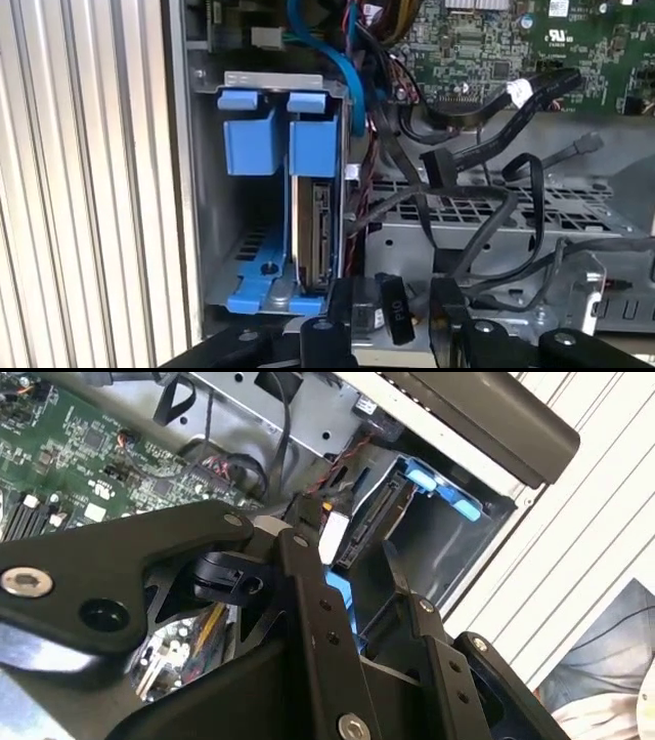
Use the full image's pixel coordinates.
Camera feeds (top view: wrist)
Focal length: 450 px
the disk @ x=312, y=235 broader than 0.04m
[A] No
[B] Yes
[A] No
Distance of the green motherboard @ x=502, y=27 from the lens?
[A] 1.551m
[B] 0.538m
[C] 0.317m
[D] 0.914m
[C] 0.317m
